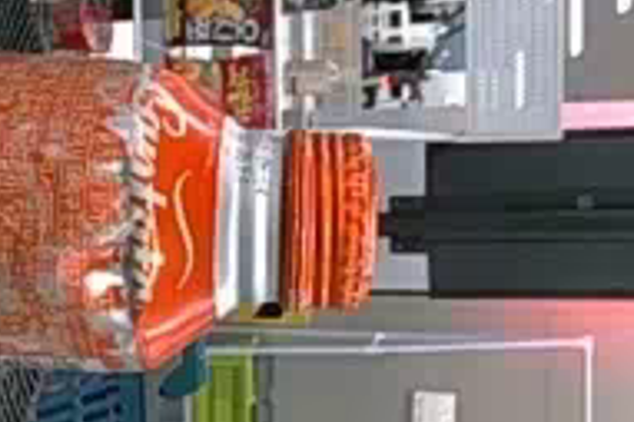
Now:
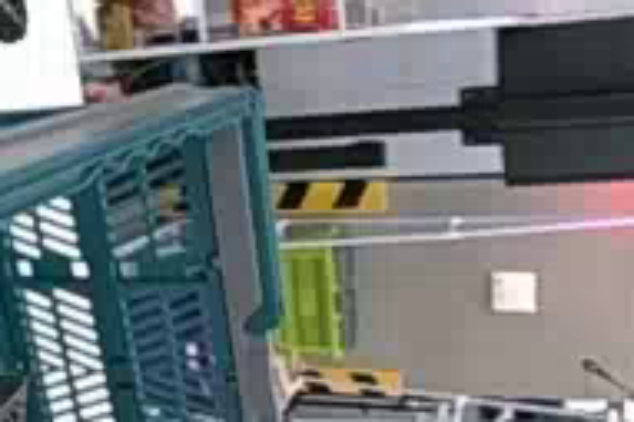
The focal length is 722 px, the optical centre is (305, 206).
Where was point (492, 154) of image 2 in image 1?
[419, 263]
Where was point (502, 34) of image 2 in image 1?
[430, 147]
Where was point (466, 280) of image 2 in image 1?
[386, 399]
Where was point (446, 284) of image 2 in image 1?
[366, 401]
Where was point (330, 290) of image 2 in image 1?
[247, 402]
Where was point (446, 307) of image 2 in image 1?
out of view
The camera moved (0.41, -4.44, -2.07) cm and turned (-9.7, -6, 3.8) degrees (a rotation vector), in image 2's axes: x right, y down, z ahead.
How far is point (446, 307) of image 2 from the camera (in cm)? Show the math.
Same point in image 1: out of view, so can't triangulate
Estimated depth ≈ 229.1 cm
